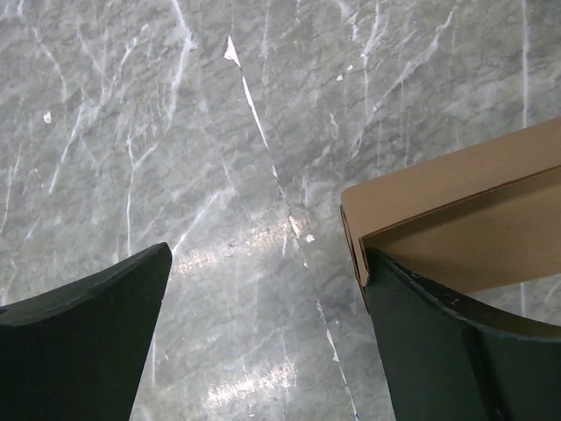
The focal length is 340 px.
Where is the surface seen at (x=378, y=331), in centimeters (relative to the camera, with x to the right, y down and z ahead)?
(3.7, 4.5, 12.9)

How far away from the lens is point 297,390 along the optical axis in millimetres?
240

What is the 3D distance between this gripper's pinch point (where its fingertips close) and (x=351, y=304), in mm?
115

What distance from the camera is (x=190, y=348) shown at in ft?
0.848

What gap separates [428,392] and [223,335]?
7.56 inches

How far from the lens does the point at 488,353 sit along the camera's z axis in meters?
0.060

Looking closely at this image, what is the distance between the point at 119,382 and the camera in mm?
105

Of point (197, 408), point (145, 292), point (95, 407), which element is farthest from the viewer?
point (197, 408)

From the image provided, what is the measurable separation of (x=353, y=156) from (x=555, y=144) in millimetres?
129

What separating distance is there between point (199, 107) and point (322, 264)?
0.515ft

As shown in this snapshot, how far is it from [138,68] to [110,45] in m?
0.039

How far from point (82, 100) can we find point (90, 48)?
0.048 m

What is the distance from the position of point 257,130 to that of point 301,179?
0.052 metres

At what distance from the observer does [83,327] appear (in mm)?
85

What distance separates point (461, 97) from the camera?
23.7 centimetres

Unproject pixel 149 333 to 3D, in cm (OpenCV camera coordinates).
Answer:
(-4.9, 4.5, 12.8)

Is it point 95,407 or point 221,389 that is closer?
point 95,407

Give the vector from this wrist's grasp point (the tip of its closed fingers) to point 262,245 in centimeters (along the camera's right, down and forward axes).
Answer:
(-0.7, 0.6, 10.6)

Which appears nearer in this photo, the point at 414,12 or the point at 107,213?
the point at 414,12

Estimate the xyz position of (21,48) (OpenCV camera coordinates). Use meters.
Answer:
(-0.241, -0.153, 0.317)

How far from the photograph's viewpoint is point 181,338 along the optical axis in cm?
26.1

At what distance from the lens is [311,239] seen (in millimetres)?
248

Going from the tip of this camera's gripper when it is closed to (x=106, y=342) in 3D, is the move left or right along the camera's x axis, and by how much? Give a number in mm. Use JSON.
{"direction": "left", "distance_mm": 43}

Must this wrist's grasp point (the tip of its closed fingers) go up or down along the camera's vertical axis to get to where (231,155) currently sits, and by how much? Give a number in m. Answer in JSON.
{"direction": "up", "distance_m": 0.062}

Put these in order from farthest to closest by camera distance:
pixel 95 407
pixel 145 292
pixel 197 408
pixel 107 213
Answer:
pixel 107 213
pixel 197 408
pixel 145 292
pixel 95 407

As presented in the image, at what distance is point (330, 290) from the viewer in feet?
0.794

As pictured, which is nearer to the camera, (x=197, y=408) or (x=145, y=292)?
(x=145, y=292)
